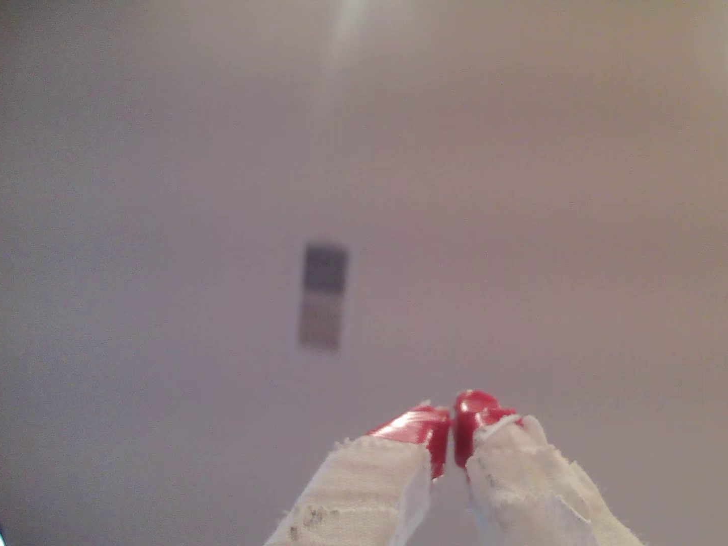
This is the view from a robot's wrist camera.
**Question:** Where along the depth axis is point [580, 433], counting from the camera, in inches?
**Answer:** around 41 inches

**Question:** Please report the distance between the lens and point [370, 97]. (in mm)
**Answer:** around 1071 millimetres

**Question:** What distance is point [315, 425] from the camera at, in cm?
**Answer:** around 113 centimetres

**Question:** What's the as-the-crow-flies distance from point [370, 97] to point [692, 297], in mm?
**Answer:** around 687 millimetres

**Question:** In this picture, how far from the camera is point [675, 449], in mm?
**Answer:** around 1022 millimetres

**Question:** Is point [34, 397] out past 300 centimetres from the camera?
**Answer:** no

